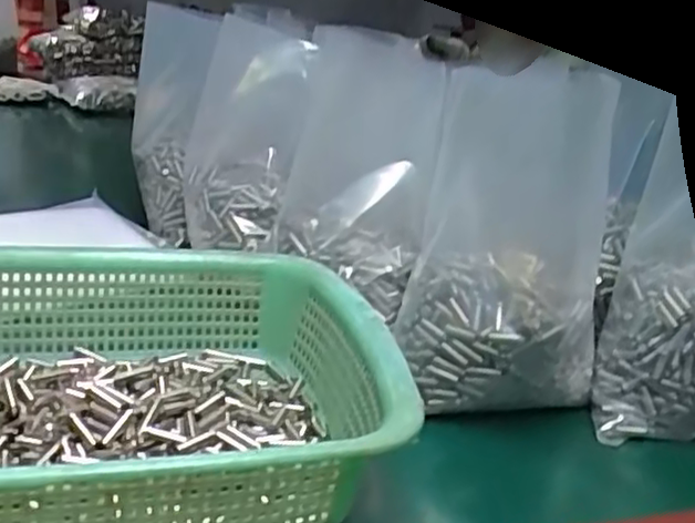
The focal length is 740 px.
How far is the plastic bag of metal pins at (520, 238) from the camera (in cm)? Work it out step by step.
Opposite edges: (527, 69), (494, 410)
True span ~ 22.5 cm
Span in pixels = sqrt((527 - 494)**2 + (410 - 69)**2) = 343 px
Depth = focal length * true span / span in pixels = 740 * 22.5 / 343 = 48.5 cm
